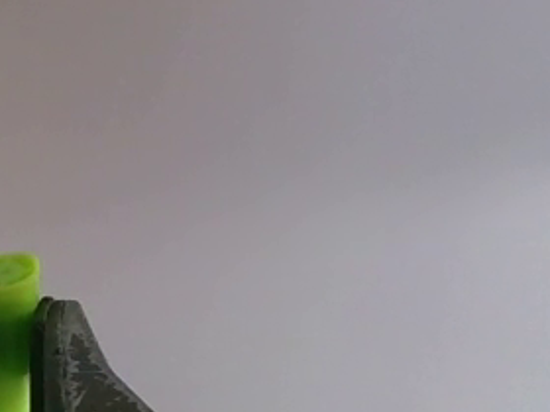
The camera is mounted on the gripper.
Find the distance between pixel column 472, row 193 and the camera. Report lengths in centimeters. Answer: Close to 85.0 cm.
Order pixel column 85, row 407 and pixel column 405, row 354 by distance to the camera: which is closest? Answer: That would be pixel column 85, row 407.
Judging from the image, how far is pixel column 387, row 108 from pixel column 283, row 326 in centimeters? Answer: Around 22.9 cm, point to point.
